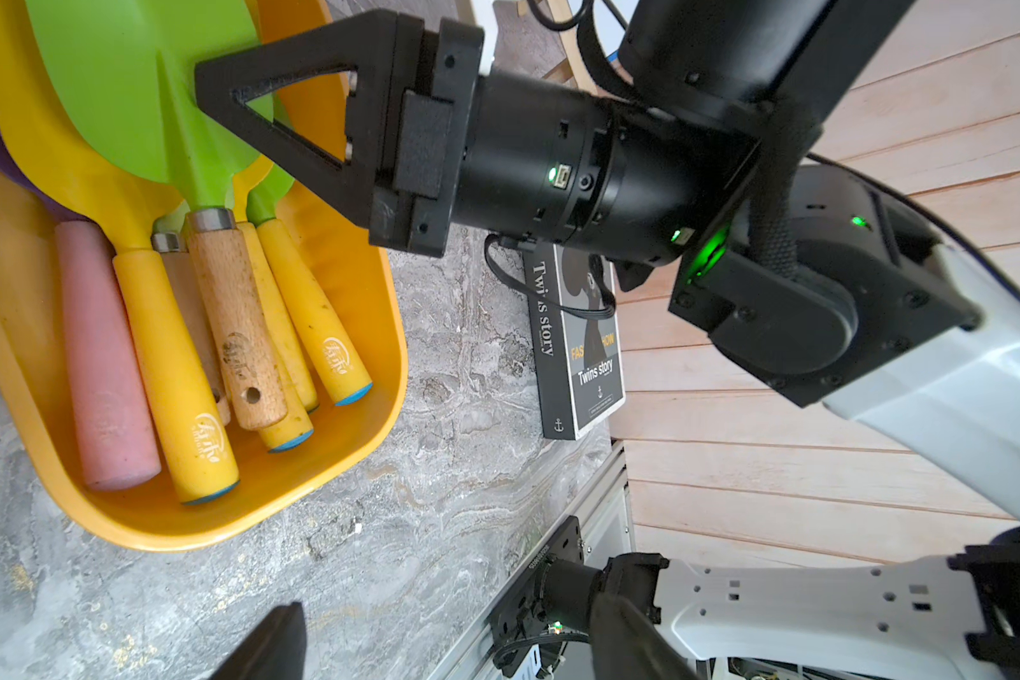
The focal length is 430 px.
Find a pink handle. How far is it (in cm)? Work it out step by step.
Location: (118, 451)
Opposite edges: (69, 222), (126, 487)
Size in the image = sqrt((126 - 69)^2 + (487 - 222)^2) = 271 px
Actual size ≈ 9.9 cm
Distance from the camera = focal length * actual size / size in the image = 430 * 9.9 / 271 = 15.7 cm
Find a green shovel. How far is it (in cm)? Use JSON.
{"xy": [123, 37], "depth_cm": 14.5}
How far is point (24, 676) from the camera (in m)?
0.171
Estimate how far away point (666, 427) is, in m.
0.675
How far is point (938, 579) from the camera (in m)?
0.264
